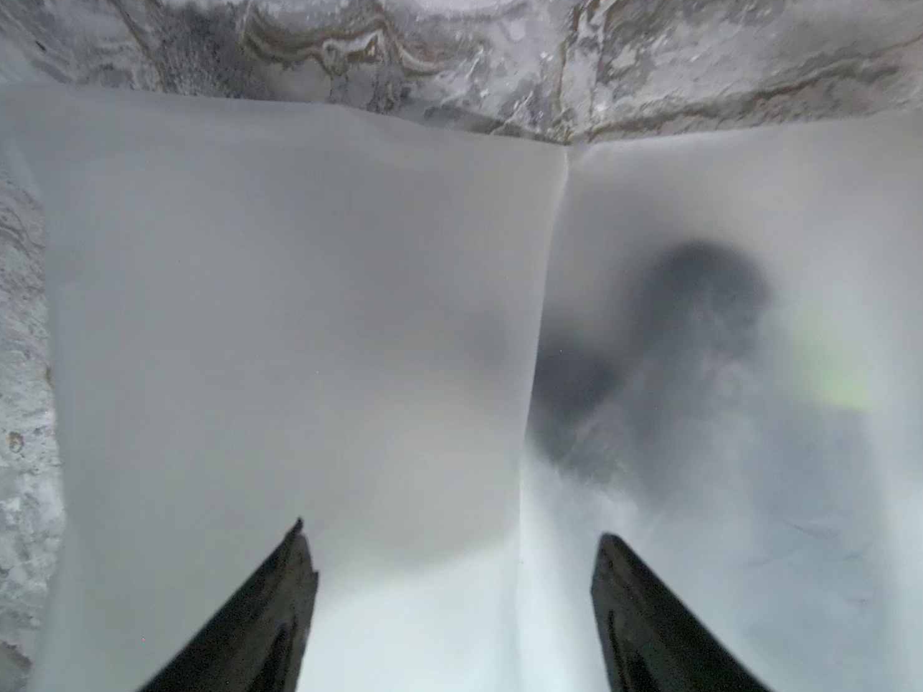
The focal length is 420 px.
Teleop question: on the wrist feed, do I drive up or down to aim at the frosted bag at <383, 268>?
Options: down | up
up
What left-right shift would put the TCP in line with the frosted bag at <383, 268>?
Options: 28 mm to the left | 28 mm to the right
28 mm to the left
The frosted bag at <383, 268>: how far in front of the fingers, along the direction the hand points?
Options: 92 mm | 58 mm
92 mm
